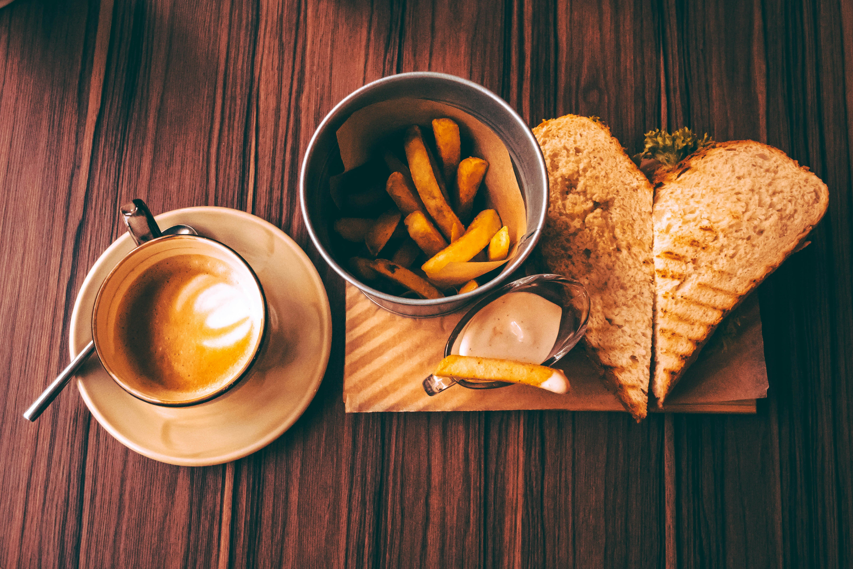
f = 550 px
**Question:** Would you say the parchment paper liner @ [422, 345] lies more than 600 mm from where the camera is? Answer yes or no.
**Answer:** no

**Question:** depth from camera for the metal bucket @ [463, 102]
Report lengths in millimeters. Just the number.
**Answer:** 260

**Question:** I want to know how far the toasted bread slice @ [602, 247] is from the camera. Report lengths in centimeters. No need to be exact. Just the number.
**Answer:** 33

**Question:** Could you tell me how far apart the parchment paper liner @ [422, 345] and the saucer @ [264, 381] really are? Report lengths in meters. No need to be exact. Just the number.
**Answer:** 0.09

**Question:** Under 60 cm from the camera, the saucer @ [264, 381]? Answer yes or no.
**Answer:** yes

